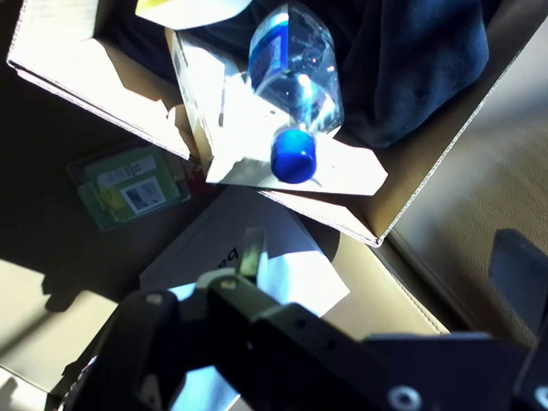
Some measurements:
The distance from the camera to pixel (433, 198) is 36.6 cm.
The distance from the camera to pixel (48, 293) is 62.9 cm.
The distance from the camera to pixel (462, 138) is 36.2 cm.
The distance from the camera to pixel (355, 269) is 38.3 cm.
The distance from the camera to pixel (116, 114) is 30.9 cm.
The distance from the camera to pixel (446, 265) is 33.9 cm.
